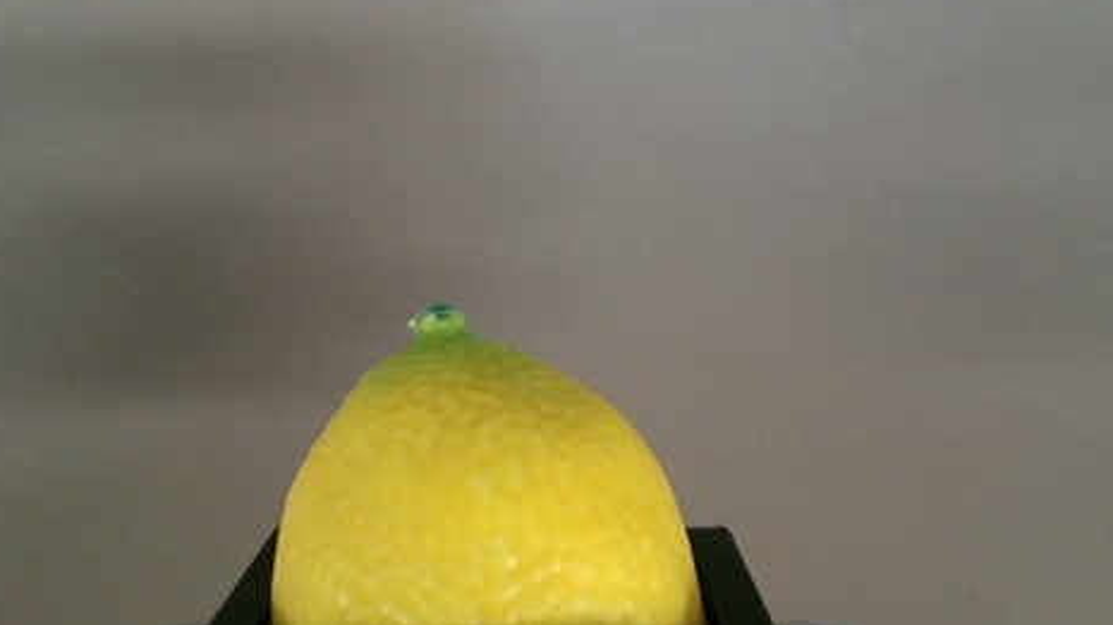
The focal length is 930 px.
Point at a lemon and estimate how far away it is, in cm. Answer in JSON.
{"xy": [489, 614], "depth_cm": 11.0}
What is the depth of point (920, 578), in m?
0.450
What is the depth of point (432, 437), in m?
0.128
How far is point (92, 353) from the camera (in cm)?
37.7
